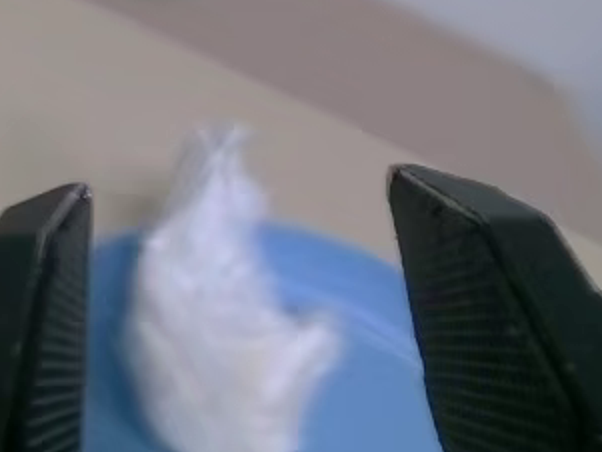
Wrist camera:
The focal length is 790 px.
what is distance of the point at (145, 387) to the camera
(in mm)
208 mm.

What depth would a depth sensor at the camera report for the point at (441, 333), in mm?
89 mm.

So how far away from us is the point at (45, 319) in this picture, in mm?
67 mm.

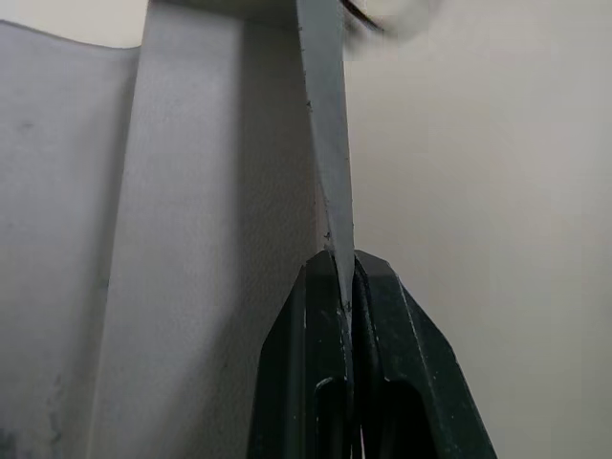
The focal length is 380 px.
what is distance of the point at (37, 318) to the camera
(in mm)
97 mm.

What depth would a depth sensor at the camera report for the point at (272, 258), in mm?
103 mm.

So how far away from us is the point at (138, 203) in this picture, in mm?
106 mm.

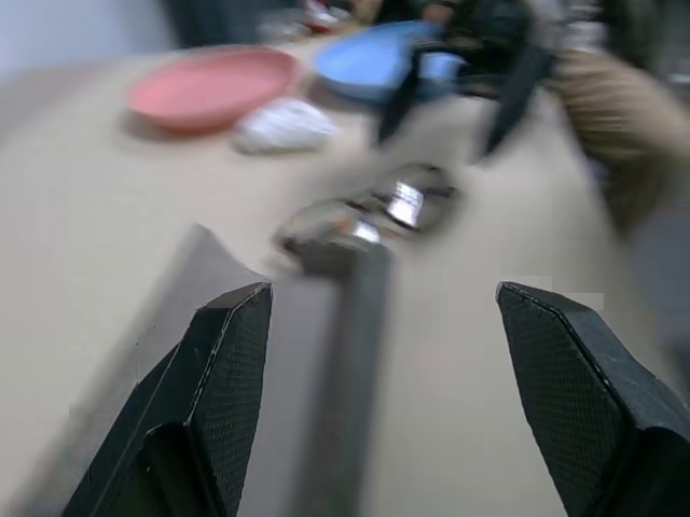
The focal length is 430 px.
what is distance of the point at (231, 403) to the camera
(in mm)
72 mm.

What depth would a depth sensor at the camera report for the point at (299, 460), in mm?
177 mm.

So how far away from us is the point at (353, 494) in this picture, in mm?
163 mm.

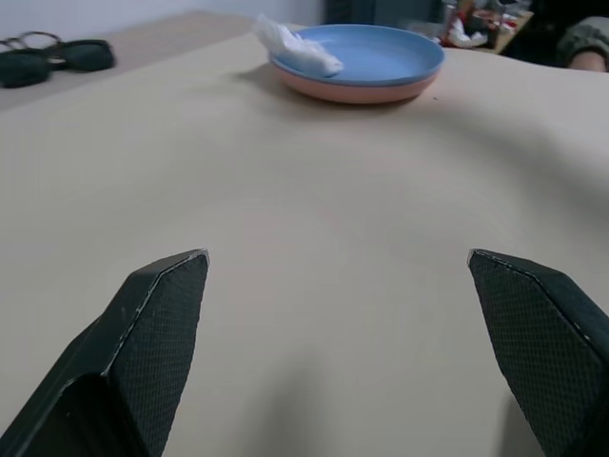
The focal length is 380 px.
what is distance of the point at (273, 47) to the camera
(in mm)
375 mm.

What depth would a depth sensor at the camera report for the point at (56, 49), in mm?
453 mm.

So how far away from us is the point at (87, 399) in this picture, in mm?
55 mm.

